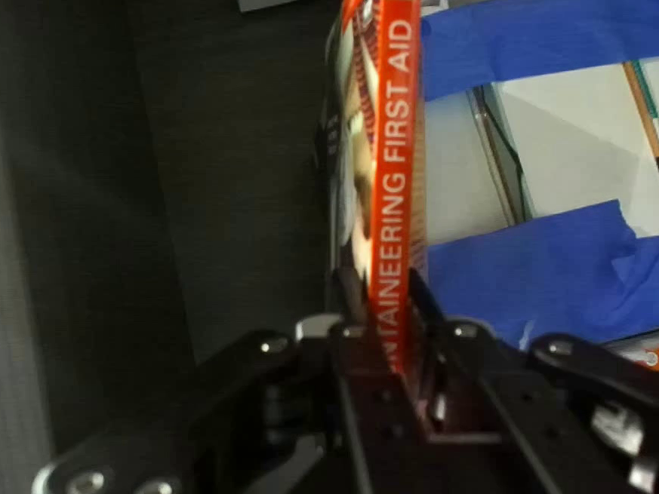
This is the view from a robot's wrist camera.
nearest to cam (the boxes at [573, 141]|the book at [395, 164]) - the book
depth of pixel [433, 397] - 0.136 m
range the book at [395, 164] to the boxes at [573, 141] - 0.195 m
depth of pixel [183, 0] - 0.532 m
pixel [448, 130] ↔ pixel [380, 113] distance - 0.185 m
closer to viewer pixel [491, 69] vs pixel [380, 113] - pixel [380, 113]
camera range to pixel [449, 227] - 0.300 m
